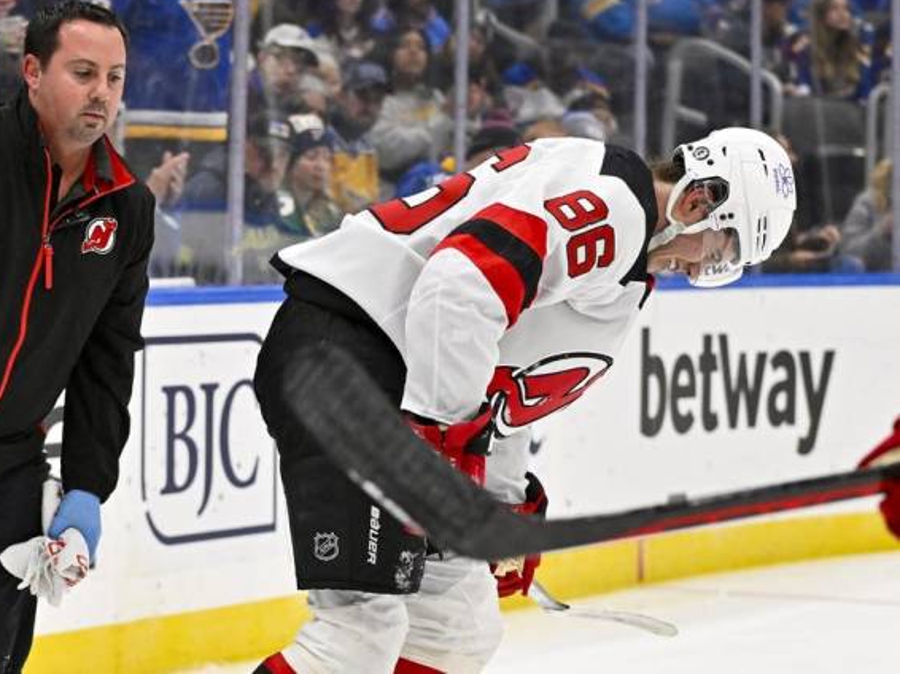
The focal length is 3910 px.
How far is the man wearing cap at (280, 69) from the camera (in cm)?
1034.4
